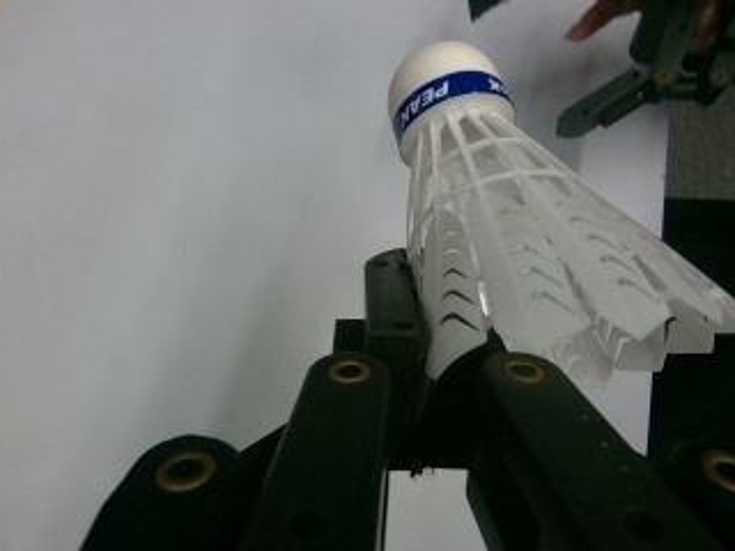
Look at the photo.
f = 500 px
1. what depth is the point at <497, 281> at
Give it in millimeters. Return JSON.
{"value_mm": 88}
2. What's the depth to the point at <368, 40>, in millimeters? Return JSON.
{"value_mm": 364}
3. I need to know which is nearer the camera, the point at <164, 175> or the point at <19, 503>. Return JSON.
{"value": "point at <19, 503>"}
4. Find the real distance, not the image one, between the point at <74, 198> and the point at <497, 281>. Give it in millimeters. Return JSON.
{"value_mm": 318}
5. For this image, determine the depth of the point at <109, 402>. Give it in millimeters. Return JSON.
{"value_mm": 278}
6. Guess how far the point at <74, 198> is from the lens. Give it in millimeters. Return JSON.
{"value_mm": 318}
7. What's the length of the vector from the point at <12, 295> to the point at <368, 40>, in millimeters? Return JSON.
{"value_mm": 291}
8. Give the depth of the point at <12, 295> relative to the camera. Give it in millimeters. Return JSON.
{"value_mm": 297}
